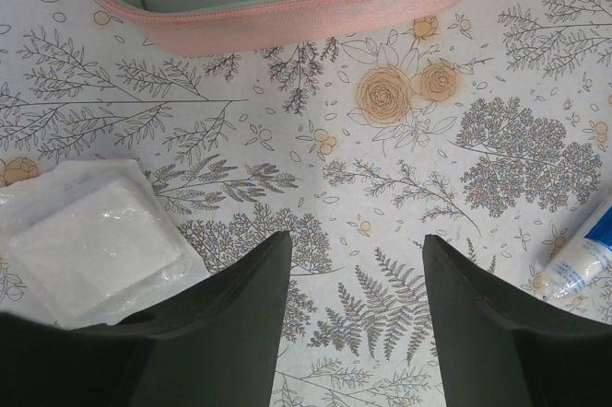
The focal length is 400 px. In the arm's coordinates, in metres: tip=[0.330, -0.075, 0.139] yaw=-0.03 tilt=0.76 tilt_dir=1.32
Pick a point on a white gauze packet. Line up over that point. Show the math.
White gauze packet: pixel (76, 223)
Where the gripper would land: (321, 191)
Gap right in the image ≈ -0.149 m
Gap up in the image ≈ -0.014 m
Image right, in the arm's axes = (cos(yaw), sin(yaw)) = (cos(-0.03), sin(-0.03)) = (1.000, -0.030)
Image up, in the arm's axes = (-sin(yaw), cos(yaw)) = (0.030, 1.000)
Move = gap right × image right + gap up × image up = -0.149 × (1.000, -0.030) + (-0.014) × (0.030, 1.000) = (-0.149, -0.010) m
Goal = tip + move = (0.330, -0.075) + (-0.149, -0.010) = (0.181, -0.085) m
Distance to move = √((-0.149)² + (-0.010)²) = 0.149 m
Lined up before moving (within 0.02 m)? 0.149 ≥ 0.02, so no
